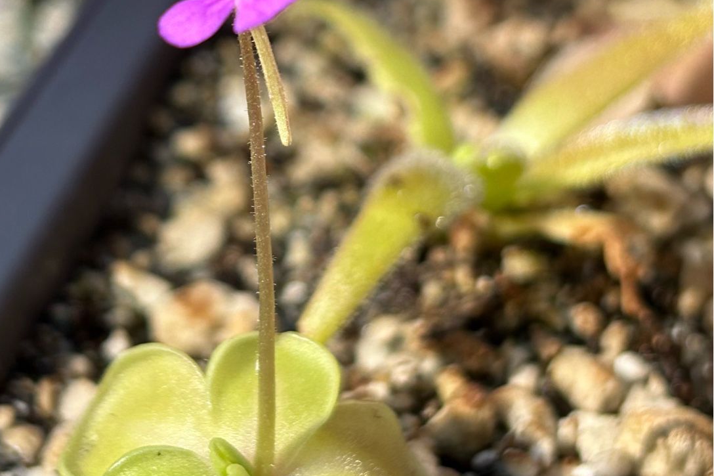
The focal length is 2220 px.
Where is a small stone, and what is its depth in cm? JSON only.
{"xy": [584, 381], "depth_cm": 29.0}
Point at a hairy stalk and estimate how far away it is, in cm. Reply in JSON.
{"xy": [261, 273], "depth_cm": 24.3}
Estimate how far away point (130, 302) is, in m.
0.31
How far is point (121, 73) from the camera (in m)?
0.34
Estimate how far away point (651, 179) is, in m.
0.33
